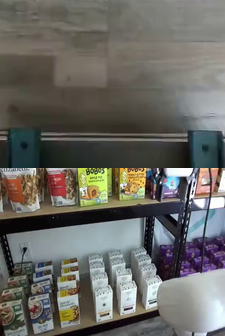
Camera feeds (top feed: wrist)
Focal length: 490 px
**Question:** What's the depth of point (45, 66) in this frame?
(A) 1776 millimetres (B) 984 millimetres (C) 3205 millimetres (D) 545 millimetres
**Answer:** B

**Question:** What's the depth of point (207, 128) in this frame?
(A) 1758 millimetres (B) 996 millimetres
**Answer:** B

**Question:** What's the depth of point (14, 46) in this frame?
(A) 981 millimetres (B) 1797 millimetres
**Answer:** A

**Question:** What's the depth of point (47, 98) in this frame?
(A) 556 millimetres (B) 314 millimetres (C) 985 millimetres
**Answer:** C

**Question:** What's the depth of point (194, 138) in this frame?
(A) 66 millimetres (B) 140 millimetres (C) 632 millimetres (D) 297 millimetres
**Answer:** C

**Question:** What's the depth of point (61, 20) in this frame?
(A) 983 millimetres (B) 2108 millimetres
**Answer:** A

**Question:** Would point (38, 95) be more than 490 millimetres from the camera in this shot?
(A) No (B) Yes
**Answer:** B

